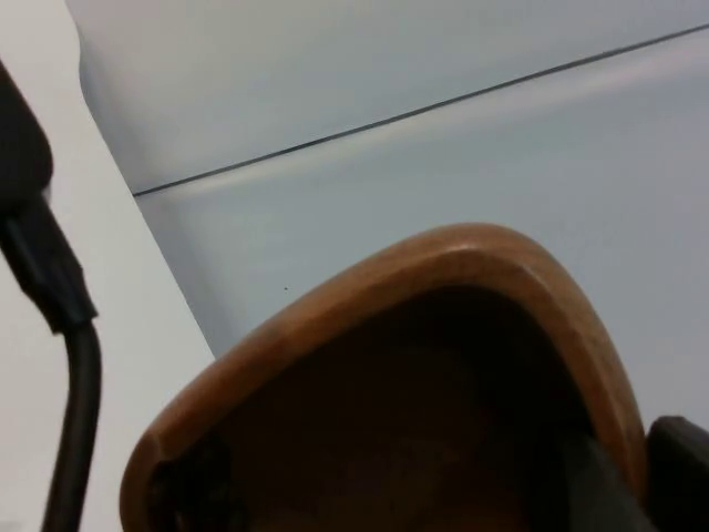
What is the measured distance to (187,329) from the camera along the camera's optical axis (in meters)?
0.570

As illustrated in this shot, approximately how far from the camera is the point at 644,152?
1.474 feet

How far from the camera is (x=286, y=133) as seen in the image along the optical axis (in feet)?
1.682

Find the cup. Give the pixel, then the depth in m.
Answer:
(388,365), 0.121 m

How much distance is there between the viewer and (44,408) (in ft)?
1.405

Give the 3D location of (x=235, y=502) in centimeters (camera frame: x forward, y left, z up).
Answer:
(12.7, 2.2, -4.1)

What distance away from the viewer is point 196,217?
0.573 m

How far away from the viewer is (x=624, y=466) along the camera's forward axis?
105mm

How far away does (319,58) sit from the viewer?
1.559ft

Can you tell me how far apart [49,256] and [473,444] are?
80 mm

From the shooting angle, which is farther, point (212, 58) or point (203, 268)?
point (203, 268)

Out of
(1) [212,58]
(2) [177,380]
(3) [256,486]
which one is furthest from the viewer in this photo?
(2) [177,380]

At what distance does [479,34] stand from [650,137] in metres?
0.131

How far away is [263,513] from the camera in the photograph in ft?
0.426

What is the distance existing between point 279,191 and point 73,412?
1.460 ft

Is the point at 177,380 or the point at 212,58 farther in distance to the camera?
the point at 177,380

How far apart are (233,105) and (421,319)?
43.4cm

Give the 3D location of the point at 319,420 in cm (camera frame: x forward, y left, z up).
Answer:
(12.4, 0.6, -2.5)
